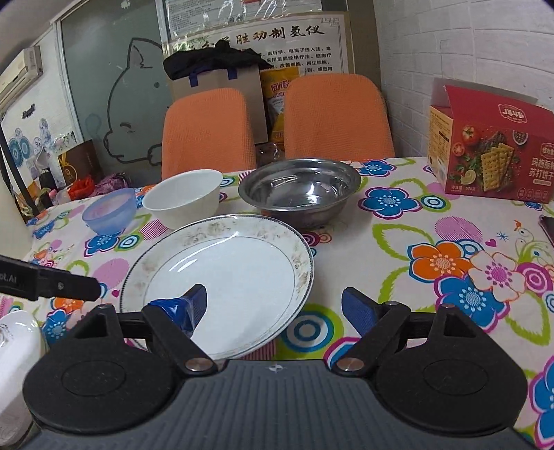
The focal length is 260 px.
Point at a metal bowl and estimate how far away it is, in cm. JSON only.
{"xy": [301, 192], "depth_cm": 32.9}
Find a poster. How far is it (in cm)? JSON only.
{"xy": [314, 43], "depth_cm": 100.4}
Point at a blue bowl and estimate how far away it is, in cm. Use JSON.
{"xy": [110, 214], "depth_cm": 30.8}
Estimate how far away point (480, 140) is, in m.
0.251
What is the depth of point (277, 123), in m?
1.114
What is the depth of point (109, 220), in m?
0.310
